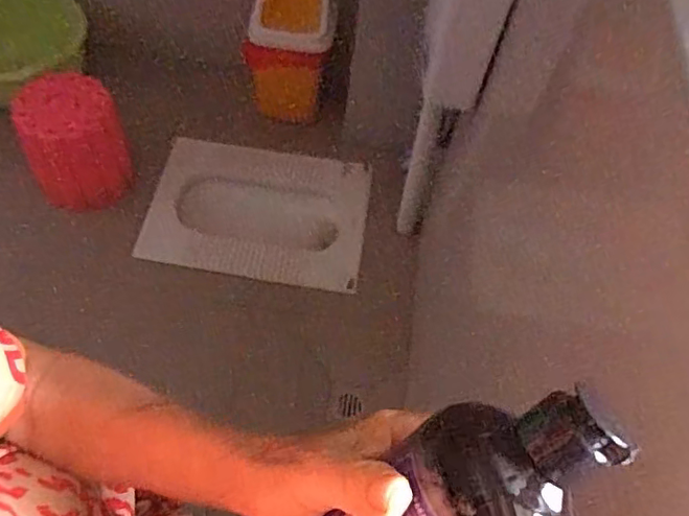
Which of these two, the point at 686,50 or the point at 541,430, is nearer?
the point at 541,430

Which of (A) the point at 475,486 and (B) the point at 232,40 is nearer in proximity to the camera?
(A) the point at 475,486

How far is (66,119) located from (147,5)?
35.8 cm

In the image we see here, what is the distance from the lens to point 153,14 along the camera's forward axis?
5.086ft

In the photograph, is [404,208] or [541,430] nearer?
[541,430]

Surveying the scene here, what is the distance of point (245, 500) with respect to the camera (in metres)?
0.275

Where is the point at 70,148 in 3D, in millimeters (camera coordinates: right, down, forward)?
(-739, -291, 1612)

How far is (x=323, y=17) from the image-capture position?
143.9 cm

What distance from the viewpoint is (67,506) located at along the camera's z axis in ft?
1.007

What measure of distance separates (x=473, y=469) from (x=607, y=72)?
1054 millimetres

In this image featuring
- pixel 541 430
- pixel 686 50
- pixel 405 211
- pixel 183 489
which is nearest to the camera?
pixel 541 430

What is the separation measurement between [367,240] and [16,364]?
54.27 inches

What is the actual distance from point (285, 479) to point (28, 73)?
5.480ft

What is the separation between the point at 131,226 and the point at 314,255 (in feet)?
1.742

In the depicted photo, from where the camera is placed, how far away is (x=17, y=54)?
1.601 meters

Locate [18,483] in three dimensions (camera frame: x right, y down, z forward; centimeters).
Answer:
(-17.0, 11.7, 29.4)

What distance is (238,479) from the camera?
0.896 feet

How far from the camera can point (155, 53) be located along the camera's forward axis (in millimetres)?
1585

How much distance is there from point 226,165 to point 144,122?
250 millimetres

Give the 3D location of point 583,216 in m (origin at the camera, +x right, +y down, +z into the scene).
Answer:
(0.433, -0.071, 1.139)

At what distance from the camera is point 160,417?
0.312m

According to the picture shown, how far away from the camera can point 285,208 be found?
169.6cm

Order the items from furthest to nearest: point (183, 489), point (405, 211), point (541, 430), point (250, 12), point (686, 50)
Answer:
1. point (405, 211)
2. point (250, 12)
3. point (686, 50)
4. point (183, 489)
5. point (541, 430)
